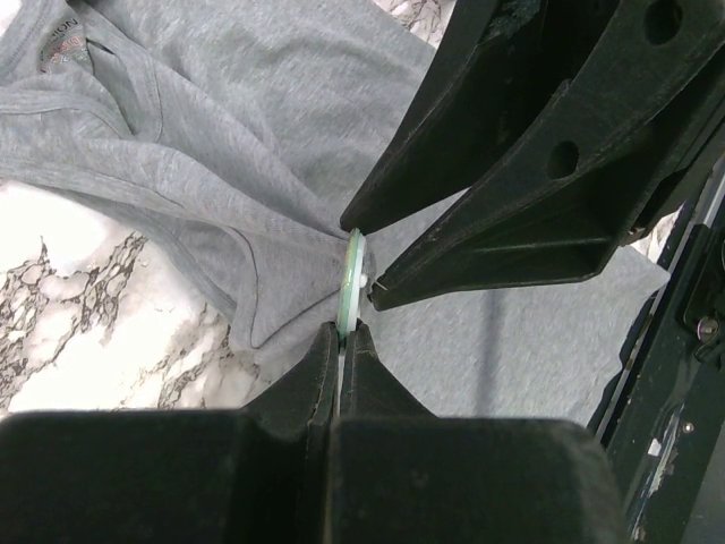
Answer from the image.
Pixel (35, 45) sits 25.7 centimetres from the camera.
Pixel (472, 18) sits 12.4 centimetres from the camera.
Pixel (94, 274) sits 26.8 centimetres from the camera.
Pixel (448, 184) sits 16.8 centimetres from the camera.
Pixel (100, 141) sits 23.7 centimetres from the camera.
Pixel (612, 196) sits 12.7 centimetres from the camera.
